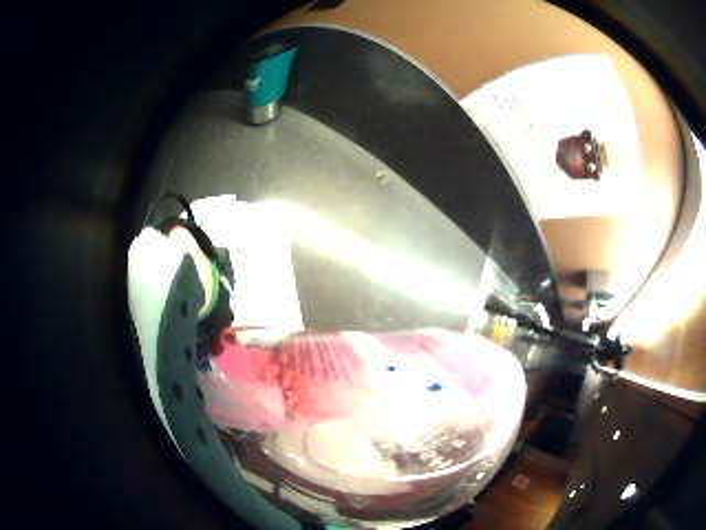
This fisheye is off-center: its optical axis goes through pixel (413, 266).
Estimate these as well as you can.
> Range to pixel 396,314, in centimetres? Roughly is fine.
around 34 centimetres
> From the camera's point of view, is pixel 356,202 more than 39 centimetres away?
no
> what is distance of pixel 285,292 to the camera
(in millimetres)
around 231 millimetres
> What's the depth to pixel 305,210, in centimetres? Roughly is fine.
around 25 centimetres
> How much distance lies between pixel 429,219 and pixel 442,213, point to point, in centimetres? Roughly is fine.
around 4 centimetres
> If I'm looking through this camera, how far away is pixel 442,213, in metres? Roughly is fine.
around 0.40 metres
